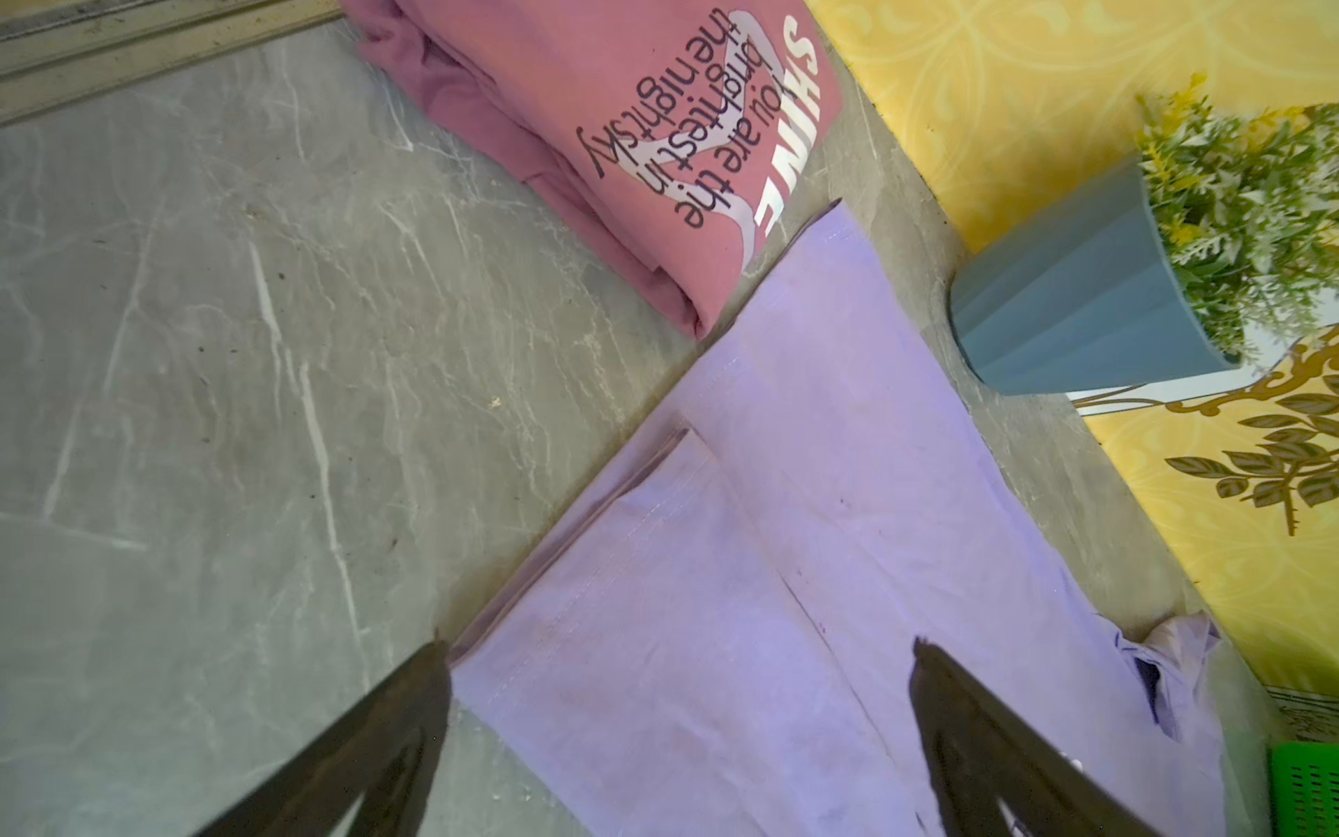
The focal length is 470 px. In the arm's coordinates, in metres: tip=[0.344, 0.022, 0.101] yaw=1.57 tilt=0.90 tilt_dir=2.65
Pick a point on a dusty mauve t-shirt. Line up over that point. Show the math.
Dusty mauve t-shirt: at (657, 114)
Where the gripper would land: (545, 619)
Error right in the picture ≈ 0.027 m
Error up in the picture ≈ 0.206 m
Picture right, in the arm's axes = (cos(yaw), sin(yaw)) = (cos(1.57), sin(1.57)) = (0.001, 1.000)
Picture up, in the arm's axes = (-sin(yaw), cos(yaw)) = (-1.000, 0.001)
Move = error right × picture right + error up × picture up = 0.027 × (0.001, 1.000) + 0.206 × (-1.000, 0.001) = (-0.206, 0.027) m
Target = tip + move = (0.344, 0.022) + (-0.206, 0.027) = (0.138, 0.049) m
Distance to move = √((-0.206)² + 0.027²) = 0.208 m
Lined up to begin with (within 0.02 m)? 0.208 ≥ 0.02, so no
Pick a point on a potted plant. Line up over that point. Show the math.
Potted plant: at (1192, 245)
Where the gripper would land: (545, 619)
Error right in the picture ≈ 0.294 m
Error up in the picture ≈ 0.169 m
Picture right, in the arm's axes = (cos(yaw), sin(yaw)) = (cos(1.57), sin(1.57)) = (0.001, 1.000)
Picture up, in the arm's axes = (-sin(yaw), cos(yaw)) = (-1.000, 0.001)
Move = error right × picture right + error up × picture up = 0.294 × (0.001, 1.000) + 0.169 × (-1.000, 0.001) = (-0.169, 0.294) m
Target = tip + move = (0.344, 0.022) + (-0.169, 0.294) = (0.175, 0.316) m
Distance to move = √((-0.169)² + 0.294²) = 0.339 m
Lined up to begin with (within 0.02 m)? 0.339 ≥ 0.02, so no
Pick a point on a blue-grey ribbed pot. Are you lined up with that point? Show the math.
Blue-grey ribbed pot: at (1071, 312)
Where the gripper would land: (545, 619)
Error right in the picture ≈ 0.286 m
Error up in the picture ≈ 0.155 m
Picture right, in the arm's axes = (cos(yaw), sin(yaw)) = (cos(1.57), sin(1.57)) = (0.001, 1.000)
Picture up, in the arm's axes = (-sin(yaw), cos(yaw)) = (-1.000, 0.001)
Move = error right × picture right + error up × picture up = 0.286 × (0.001, 1.000) + 0.155 × (-1.000, 0.001) = (-0.155, 0.286) m
Target = tip + move = (0.344, 0.022) + (-0.155, 0.286) = (0.189, 0.308) m
Distance to move = √((-0.155)² + 0.286²) = 0.325 m
Lined up (within 0.02 m)? 0.325 ≥ 0.02, so no
